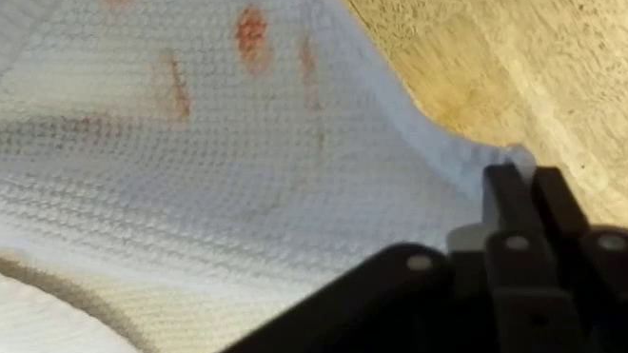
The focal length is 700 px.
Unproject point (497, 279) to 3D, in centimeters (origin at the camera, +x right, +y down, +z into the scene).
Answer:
(3.0, 1.7, 11.4)

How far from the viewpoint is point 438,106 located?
0.501 m

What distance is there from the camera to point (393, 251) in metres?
0.122

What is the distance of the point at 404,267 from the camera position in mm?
118

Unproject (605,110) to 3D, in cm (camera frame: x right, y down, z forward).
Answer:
(21.5, -4.8, 49.3)

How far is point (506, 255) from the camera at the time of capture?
121 mm

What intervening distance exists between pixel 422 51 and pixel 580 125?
5.21 inches

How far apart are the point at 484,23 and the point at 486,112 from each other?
0.067 metres

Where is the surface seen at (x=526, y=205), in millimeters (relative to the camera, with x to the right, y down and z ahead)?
(44, 6, 143)

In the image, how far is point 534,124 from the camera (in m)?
0.501

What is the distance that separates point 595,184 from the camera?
0.519 metres

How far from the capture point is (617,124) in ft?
1.631

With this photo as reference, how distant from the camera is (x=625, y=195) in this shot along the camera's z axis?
1.711 ft

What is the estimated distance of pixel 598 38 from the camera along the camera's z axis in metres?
0.472
